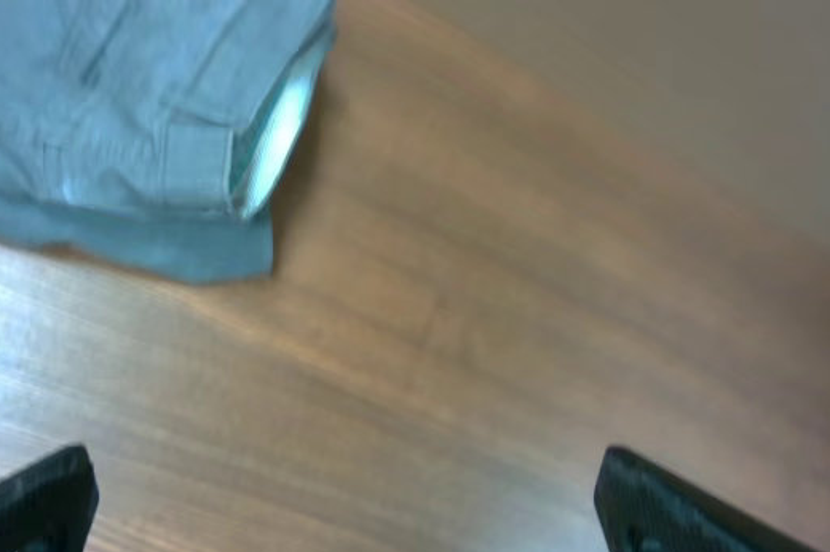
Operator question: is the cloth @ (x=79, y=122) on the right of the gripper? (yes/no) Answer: No
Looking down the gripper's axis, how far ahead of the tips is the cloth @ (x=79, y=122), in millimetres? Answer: 226
